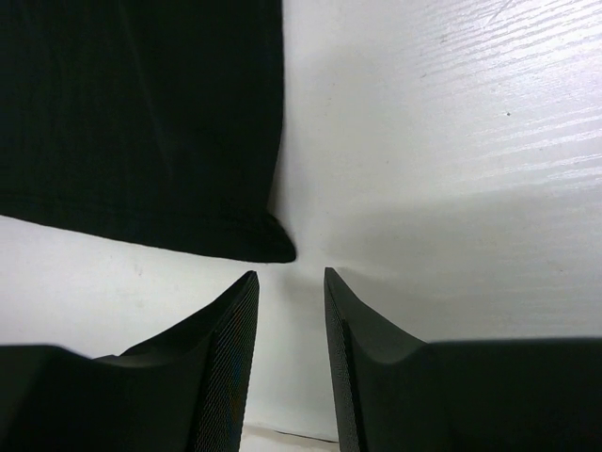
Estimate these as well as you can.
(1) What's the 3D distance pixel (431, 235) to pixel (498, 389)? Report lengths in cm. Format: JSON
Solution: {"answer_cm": 11.1}
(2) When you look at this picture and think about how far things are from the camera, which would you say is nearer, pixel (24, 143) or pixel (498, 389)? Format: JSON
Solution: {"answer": "pixel (498, 389)"}
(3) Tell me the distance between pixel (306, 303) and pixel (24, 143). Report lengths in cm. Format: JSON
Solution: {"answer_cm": 23.3}
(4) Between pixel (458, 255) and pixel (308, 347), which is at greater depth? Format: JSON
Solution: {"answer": "pixel (308, 347)"}
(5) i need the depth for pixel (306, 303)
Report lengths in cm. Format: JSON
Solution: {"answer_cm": 17.1}
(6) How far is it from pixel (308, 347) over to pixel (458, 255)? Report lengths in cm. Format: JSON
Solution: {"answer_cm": 8.2}
